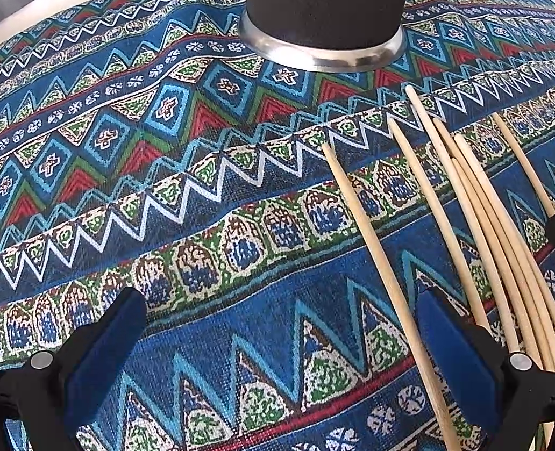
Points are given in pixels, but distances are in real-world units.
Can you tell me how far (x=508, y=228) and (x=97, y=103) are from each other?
0.757 ft

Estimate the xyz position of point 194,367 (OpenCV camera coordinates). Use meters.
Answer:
(-0.029, 0.051, 0.107)

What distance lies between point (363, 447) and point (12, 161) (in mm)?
230

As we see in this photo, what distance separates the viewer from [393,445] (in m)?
0.093

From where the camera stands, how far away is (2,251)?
0.126 meters

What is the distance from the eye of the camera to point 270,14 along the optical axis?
0.537 ft

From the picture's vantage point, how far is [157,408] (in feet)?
0.327

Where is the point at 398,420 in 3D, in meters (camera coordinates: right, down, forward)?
(0.042, 0.070, 0.097)

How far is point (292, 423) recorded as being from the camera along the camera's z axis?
0.099 metres

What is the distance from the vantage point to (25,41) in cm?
21.6

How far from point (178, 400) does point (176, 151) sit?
0.350 ft

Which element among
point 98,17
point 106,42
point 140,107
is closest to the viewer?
point 140,107

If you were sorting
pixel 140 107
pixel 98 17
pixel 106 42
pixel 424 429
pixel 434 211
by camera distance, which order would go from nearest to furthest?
pixel 424 429 → pixel 434 211 → pixel 140 107 → pixel 106 42 → pixel 98 17

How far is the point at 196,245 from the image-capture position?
128mm

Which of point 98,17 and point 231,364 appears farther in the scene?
point 98,17

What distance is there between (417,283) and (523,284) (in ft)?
0.171

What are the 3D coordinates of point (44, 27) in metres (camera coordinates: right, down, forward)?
(-0.236, -0.193, 0.226)

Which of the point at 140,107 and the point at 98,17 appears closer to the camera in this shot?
the point at 140,107

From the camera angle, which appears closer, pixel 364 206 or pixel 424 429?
pixel 424 429

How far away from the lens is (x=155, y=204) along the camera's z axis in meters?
0.137

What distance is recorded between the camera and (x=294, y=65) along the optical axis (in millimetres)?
178

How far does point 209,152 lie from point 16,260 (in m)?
0.111

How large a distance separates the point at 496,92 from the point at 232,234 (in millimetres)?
190
